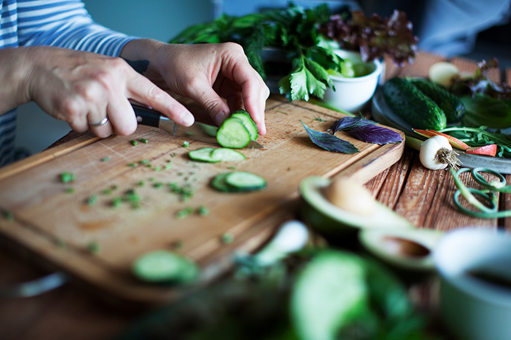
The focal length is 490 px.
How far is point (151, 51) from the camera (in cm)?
62.9
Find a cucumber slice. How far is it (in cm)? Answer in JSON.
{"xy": [165, 267], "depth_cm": 35.9}
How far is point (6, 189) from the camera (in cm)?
45.1
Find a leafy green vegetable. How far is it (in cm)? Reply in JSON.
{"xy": [374, 36], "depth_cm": 73.8}
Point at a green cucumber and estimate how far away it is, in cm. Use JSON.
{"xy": [412, 105], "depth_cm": 63.0}
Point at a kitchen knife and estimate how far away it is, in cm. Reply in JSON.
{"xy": [180, 129], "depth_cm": 58.3}
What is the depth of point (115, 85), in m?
0.51
